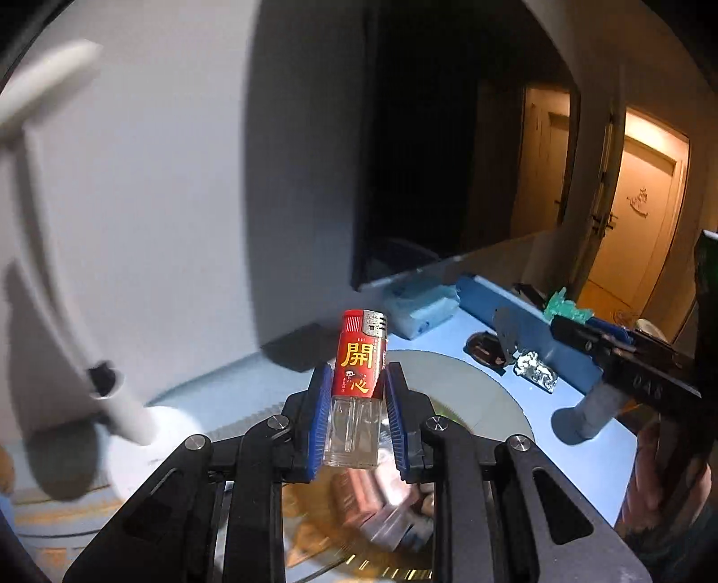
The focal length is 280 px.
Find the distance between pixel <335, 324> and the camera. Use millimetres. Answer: 468 millimetres
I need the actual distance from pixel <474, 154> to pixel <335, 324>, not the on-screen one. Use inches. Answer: 13.6 inches
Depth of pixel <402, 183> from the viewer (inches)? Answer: 10.3 inches
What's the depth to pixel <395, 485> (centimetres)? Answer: 22.6 centimetres
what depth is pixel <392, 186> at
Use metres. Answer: 0.258 metres
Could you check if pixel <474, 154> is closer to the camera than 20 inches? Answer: yes
